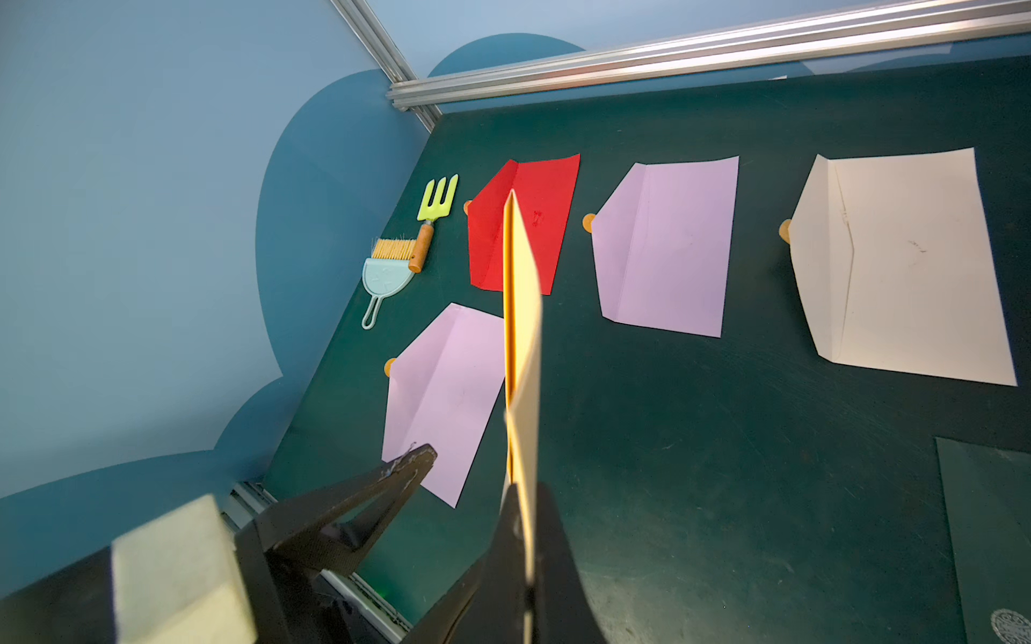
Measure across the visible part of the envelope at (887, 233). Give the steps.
True size ≈ 22.0 cm
Opposite edges: (873, 157), (913, 372)
Size in the image = √((913 − 873)² + (372 − 157)²) = 219 px
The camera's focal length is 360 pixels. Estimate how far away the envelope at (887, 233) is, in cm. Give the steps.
Depth = focal length × true size ÷ size in the image = 360 × 22.0 ÷ 219 = 36.2 cm
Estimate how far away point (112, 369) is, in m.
0.447
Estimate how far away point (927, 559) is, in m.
0.268
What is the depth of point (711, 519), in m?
0.328
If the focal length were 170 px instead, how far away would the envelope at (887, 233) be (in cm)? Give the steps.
Depth = focal length × true size ÷ size in the image = 170 × 22.0 ÷ 219 = 17.1 cm
